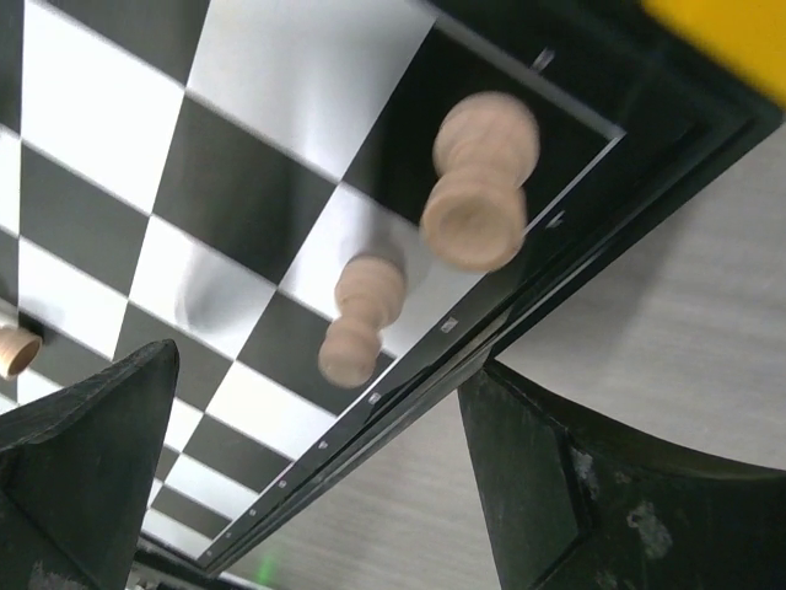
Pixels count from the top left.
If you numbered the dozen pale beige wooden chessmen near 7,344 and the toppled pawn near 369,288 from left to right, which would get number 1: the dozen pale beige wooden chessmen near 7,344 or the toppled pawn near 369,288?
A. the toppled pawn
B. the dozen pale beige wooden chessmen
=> B
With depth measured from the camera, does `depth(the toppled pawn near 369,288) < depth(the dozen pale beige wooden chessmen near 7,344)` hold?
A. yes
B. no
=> A
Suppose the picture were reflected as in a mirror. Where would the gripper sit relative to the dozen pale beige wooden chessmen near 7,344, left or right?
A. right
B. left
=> B
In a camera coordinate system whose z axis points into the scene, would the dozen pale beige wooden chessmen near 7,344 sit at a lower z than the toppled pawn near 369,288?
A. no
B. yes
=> A
